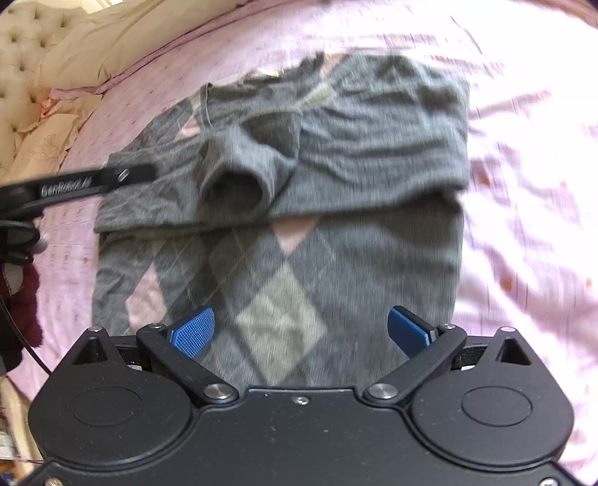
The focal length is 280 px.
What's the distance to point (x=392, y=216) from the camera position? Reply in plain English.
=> I'd estimate 181 millimetres.
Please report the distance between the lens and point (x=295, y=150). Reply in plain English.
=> It's 217 millimetres away.
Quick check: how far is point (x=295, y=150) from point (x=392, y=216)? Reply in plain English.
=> The distance is about 95 millimetres.
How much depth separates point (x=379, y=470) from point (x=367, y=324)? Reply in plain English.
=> The gap is 129 millimetres.
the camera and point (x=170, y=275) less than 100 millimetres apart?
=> no
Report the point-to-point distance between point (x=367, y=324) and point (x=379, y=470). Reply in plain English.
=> My estimate is 131 millimetres.
